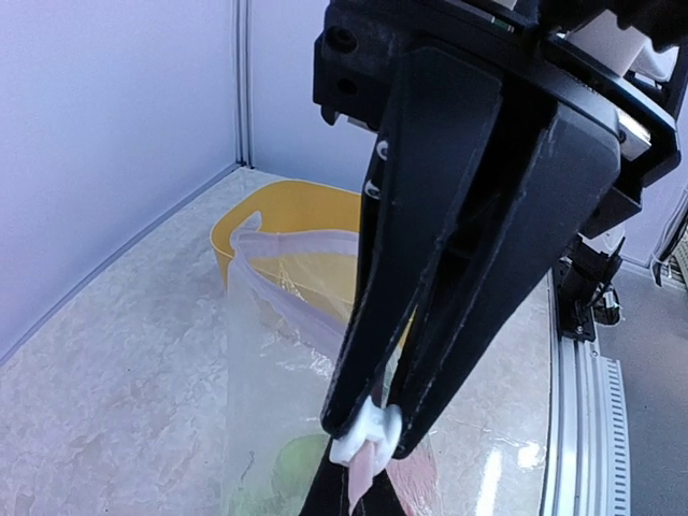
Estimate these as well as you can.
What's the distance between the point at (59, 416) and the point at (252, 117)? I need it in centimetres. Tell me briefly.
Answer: Around 75.3 cm, point to point.
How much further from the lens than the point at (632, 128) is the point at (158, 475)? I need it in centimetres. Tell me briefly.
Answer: Depth difference is 24.8 cm.
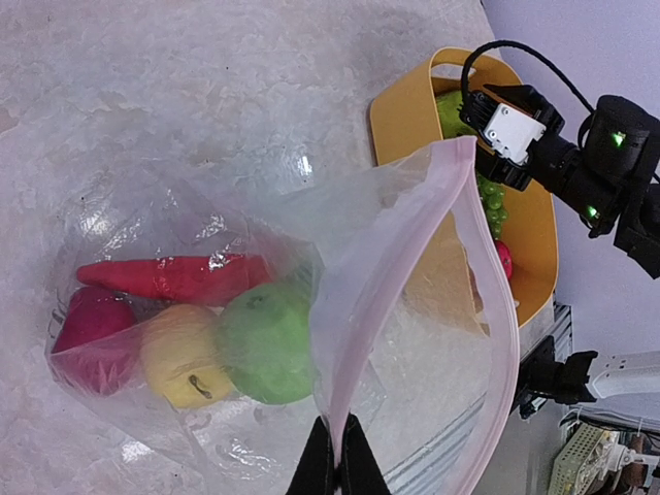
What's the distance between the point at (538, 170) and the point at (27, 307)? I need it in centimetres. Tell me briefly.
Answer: Around 49.3 cm, point to point.
